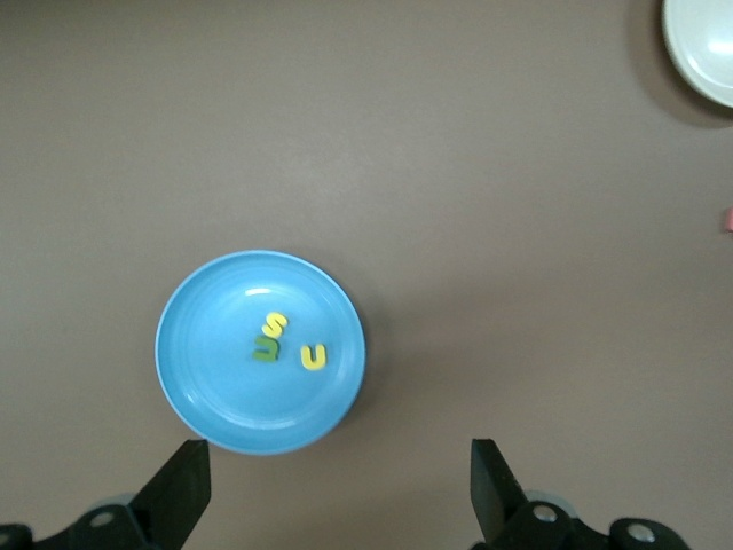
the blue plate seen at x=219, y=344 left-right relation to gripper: left
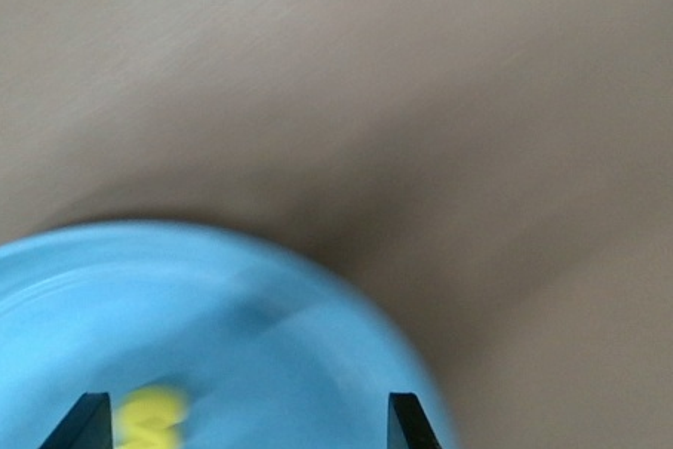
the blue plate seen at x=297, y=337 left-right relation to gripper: right
